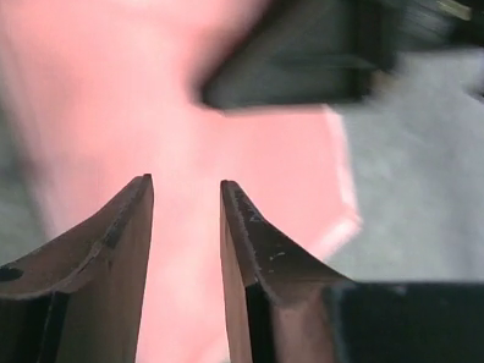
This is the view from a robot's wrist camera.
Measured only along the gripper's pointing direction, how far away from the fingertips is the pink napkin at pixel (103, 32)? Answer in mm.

108 millimetres

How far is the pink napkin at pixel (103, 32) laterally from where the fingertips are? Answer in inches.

left 1.8 inches

